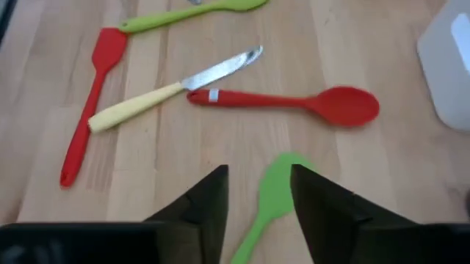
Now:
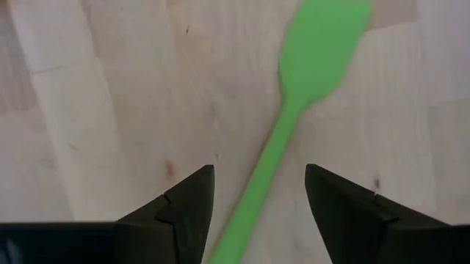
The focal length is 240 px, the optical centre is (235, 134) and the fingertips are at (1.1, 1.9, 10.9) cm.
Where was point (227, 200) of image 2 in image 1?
out of view
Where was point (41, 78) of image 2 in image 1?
[118, 174]
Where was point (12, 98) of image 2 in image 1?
[97, 182]
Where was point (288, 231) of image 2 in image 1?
out of view
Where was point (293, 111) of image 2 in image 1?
[263, 220]
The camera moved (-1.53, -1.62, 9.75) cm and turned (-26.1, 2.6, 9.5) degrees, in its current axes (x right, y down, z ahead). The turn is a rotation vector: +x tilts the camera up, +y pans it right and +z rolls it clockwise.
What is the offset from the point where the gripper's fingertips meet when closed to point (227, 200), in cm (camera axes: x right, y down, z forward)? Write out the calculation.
Same point in image 1: out of view, so can't triangulate
Depth by eye ≈ 15.5 cm
Right of the camera = (x - centre x) × depth / focal length = (227 - 235) × 15.5 / 240 = -0.5 cm
Down from the camera = (y - centre y) × depth / focal length = (200 - 134) × 15.5 / 240 = 4.3 cm
From the fingertips = (right, down, depth) - fingertips = (-0.5, 4.3, 15.5) - (1.1, 1.9, 10.9) = (-1.6, 2.4, 4.6) cm
Would closing now pinch that exact spot? no
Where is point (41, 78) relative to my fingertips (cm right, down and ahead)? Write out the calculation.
Same point in image 1: (118, 174)
Lens distortion: small
Without the rotation = (118, 174) rotated by (26.1, -2.6, -9.5) degrees = (102, 83)
Disparity in x = 102 - 41 = 61 px
Pixels from centre = 102 - 235 = -133 px
Depth = (focal length × move right - pixels from centre × move ahead) / disparity = (240 × (-1.53) - (-133) × 9.75) / 61 = (-367.2 - (-1296.75)) / 61 = 929.55 / 61 = 15.2 cm
Right of the camera ≈ -12.5 cm
Down from the camera ≈ -3.6 cm
From the fingertips = (right, down, depth) - fingertips = (-12.5, -3.6, 15.2) - (1.1, 1.9, 10.9) = (-13.6, -5.5, 4.3) cm
Would closing now pinch that exact spot? no
